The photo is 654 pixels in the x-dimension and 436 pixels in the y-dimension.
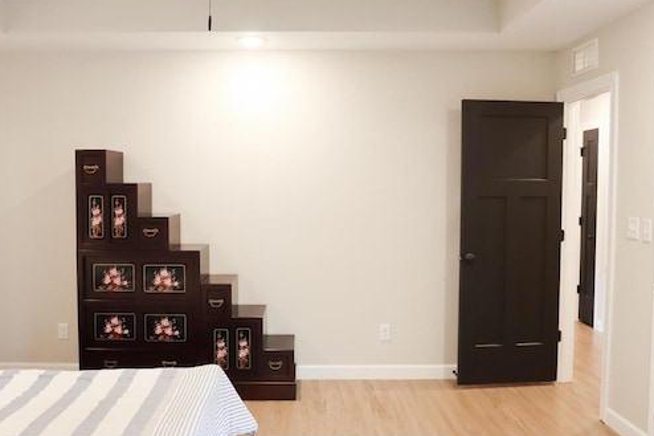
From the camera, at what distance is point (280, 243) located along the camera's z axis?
437cm

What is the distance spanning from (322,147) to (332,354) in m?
1.56

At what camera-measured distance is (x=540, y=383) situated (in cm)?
431

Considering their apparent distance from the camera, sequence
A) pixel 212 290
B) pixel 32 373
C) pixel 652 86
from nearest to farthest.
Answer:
pixel 32 373
pixel 652 86
pixel 212 290

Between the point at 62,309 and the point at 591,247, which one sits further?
the point at 591,247

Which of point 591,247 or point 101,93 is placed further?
point 591,247

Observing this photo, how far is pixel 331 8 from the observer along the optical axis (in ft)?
12.5

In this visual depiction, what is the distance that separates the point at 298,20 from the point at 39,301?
2838 mm

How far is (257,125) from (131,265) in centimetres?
136

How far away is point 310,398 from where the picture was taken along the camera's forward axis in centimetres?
400

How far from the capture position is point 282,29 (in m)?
3.77

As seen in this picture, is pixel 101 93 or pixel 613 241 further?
pixel 101 93

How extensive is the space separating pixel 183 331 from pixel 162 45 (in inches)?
79.5

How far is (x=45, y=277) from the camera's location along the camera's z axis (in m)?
4.34

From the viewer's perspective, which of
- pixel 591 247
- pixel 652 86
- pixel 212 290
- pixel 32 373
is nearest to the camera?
pixel 32 373

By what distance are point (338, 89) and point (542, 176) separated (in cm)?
160

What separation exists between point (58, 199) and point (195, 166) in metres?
1.07

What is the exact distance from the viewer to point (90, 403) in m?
2.29

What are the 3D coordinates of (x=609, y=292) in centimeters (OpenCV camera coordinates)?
(170, 45, 358)

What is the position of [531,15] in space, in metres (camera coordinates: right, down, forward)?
(1.18, -1.17, 3.44)

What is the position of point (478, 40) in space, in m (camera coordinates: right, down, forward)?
(1.03, -1.21, 4.04)

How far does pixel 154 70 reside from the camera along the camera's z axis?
14.0ft

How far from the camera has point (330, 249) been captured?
4.40m
